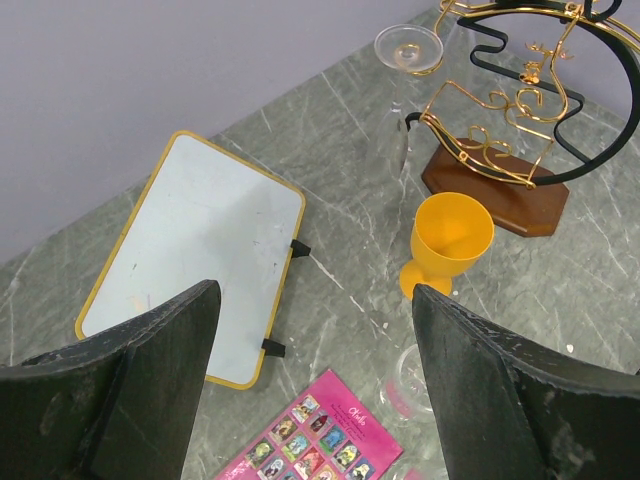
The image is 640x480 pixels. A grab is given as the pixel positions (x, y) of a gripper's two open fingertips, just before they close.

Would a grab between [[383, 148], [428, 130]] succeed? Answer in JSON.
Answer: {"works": false, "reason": "misses"}

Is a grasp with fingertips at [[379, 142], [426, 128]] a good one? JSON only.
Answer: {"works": false, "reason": "misses"}

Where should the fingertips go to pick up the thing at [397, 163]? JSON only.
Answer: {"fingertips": [[370, 132], [411, 108]]}

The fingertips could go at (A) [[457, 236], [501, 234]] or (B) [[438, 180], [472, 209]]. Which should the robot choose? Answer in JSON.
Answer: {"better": "A", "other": "finger_hits_object"}

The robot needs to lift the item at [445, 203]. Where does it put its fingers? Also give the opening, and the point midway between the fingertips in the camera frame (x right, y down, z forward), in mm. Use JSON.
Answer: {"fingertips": [[410, 222], [483, 258]], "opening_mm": 90, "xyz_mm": [144, -2, 445]}

